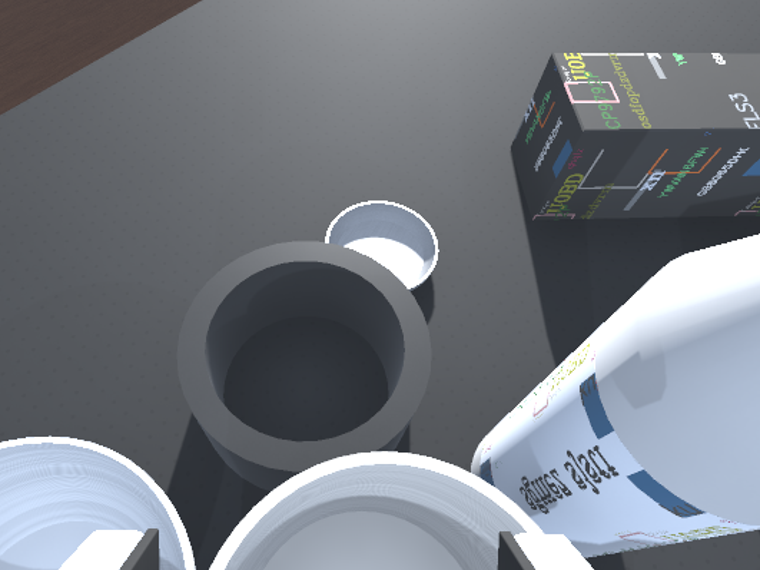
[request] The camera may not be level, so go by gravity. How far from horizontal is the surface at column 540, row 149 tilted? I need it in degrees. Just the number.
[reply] 90
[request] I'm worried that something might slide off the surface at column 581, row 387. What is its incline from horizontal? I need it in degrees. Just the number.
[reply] 90
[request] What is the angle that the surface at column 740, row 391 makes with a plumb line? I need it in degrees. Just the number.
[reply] 24
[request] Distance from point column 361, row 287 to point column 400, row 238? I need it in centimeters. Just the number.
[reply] 7.1
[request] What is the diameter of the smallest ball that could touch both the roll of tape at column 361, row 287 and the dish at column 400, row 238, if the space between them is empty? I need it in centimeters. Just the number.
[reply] 0.6
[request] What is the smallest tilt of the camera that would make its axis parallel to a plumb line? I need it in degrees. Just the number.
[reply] 33
